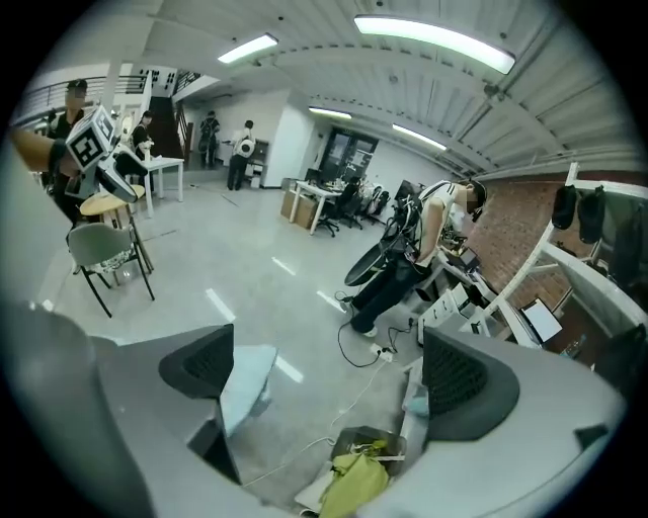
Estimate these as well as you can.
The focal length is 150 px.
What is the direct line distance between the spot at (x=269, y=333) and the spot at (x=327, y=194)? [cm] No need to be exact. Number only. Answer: 208
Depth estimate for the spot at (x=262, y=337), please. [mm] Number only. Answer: 1075
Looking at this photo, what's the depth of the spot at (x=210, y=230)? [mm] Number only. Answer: 1879
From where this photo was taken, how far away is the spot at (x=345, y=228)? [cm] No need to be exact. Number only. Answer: 357
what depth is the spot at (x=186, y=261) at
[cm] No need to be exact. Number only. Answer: 134
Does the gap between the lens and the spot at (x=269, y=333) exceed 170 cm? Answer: No
